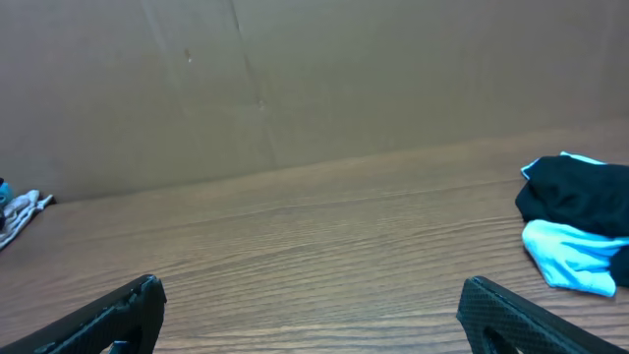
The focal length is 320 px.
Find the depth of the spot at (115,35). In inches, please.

The camera is 21.2 inches from the spot at (115,35).

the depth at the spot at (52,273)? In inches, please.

Somewhere near 18.0 inches.

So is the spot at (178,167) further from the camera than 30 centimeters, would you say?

yes

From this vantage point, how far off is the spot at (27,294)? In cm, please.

42.6 centimeters.

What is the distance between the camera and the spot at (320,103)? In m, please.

Estimated at 0.582 meters.

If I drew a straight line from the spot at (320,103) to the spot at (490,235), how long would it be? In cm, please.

Roughly 35.1 centimeters.

